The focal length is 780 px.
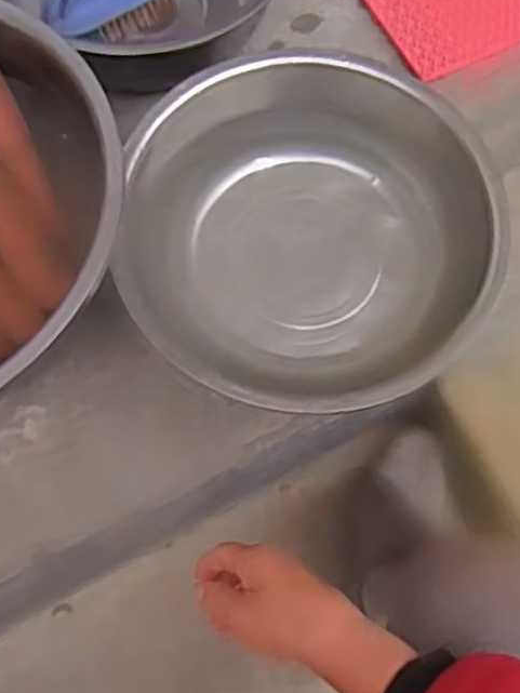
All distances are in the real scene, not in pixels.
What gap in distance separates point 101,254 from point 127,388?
5.51 inches

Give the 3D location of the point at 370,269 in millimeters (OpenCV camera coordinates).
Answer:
(94, -66, 656)

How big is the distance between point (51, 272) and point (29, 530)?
0.197 metres

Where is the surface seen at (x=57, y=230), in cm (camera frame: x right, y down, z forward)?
(-16.1, -9.3, 62.4)

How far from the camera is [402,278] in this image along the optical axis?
0.645m

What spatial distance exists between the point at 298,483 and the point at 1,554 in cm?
41.6

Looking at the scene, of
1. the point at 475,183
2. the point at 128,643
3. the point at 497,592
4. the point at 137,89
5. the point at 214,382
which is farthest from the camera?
the point at 128,643

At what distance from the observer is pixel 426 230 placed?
0.651 meters

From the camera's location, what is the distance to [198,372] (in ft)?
1.813

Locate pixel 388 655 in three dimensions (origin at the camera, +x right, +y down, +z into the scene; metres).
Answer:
(0.072, 0.170, 0.450)

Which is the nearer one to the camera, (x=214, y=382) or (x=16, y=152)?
(x=214, y=382)

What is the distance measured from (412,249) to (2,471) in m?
0.374

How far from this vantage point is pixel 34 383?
0.640 metres

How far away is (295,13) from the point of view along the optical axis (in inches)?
29.60

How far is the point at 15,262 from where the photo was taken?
60.3 cm

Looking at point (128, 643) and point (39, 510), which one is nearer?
point (39, 510)

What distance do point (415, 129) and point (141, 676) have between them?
659 mm

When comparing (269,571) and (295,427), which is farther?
(295,427)

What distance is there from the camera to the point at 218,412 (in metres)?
0.631

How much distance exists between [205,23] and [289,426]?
0.417 metres

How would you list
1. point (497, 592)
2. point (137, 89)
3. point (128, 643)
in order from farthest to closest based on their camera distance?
point (128, 643) → point (137, 89) → point (497, 592)

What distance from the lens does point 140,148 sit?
0.600 meters

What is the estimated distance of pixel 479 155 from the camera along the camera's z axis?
0.595 m
